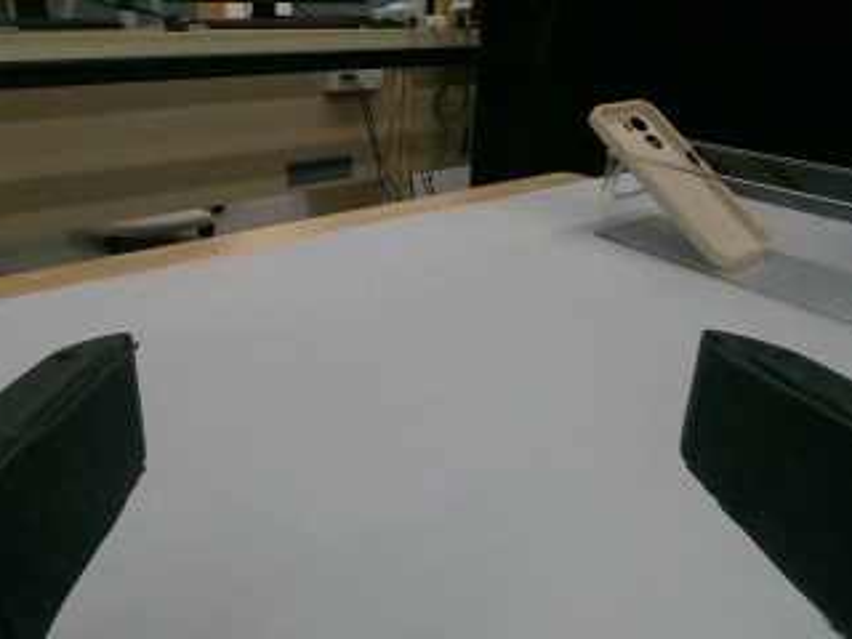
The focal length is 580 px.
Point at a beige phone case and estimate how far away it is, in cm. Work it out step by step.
Location: (680, 185)
Edge pixels: (607, 103), (748, 259)
Apparent size = sqrt((748 - 607)^2 + (259 - 103)^2) = 210 px
Actual size ≈ 17.2 cm
Depth = focal length * actual size / apparent size = 580 * 17.2 / 210 = 47.5 cm
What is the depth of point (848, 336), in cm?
34.6
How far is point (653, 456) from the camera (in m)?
0.25
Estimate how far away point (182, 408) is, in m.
0.28
